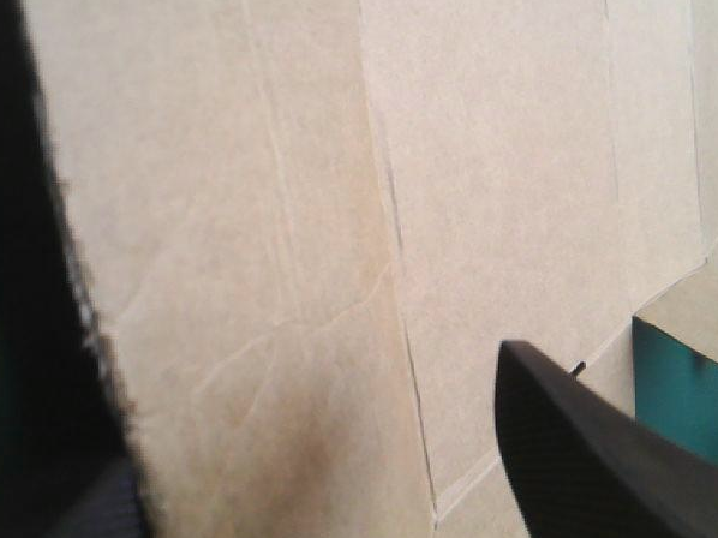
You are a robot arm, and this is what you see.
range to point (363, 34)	6 inches.
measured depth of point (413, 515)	7 inches.
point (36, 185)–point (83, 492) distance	2 inches.
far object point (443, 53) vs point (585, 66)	Point (585, 66).
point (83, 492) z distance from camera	3 inches.
